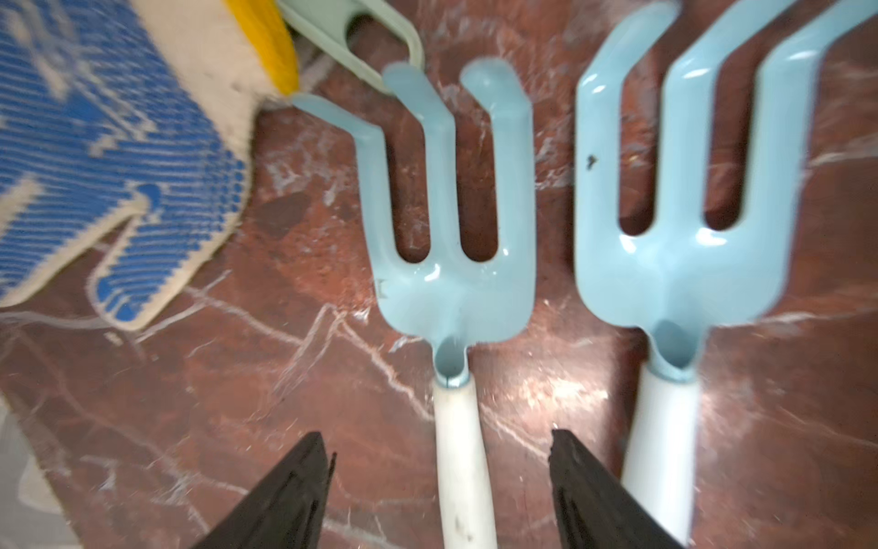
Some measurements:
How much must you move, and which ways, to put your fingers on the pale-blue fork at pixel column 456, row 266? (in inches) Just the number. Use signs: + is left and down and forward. [-0.3, -1.5, 1.6]
